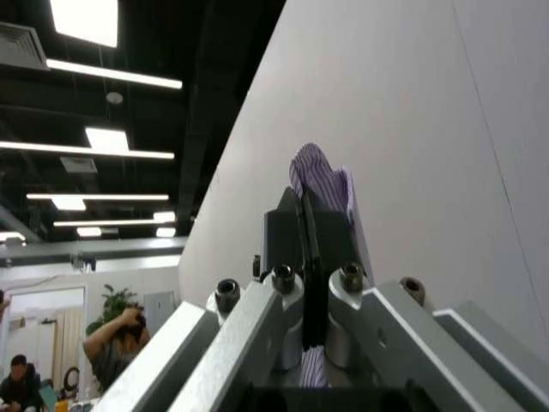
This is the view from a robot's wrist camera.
Query: I want the one farther from the camera, the surface at (394, 105) or the surface at (462, 149).
Result: the surface at (394, 105)
Query: Depth reading at the surface at (459, 152)? Roughly is fine.
Result: 585mm
Query: How far from the camera would you say the surface at (462, 138) is? Roughly is fine.
Result: 578mm
Query: How far off is the surface at (486, 40) from whoever took this picture? Roughly is fine.
Result: 538mm
Query: If I'm looking through this camera, how far away is the surface at (462, 106)? Roughly is fine.
Result: 578mm
Query: 900mm: is the surface at (498, 261) farther than that from the camera?
Result: no
